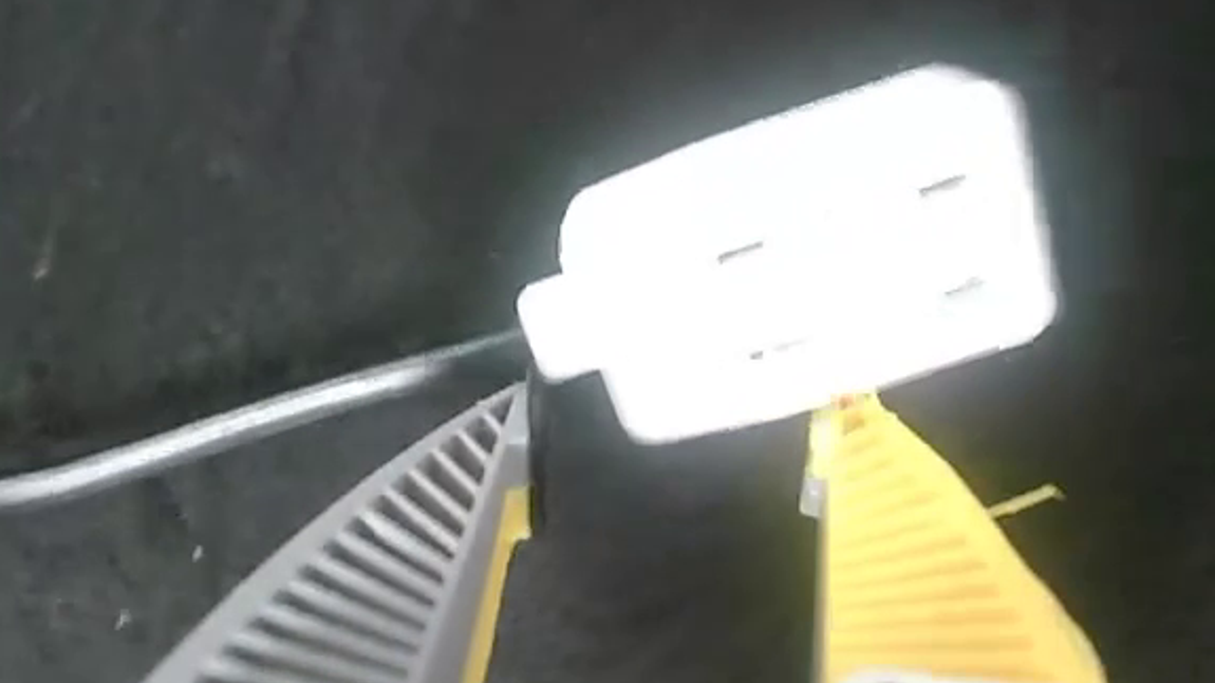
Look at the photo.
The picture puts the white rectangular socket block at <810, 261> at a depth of 102 mm.
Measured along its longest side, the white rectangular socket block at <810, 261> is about 58 mm.
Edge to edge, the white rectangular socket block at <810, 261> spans 32 mm.
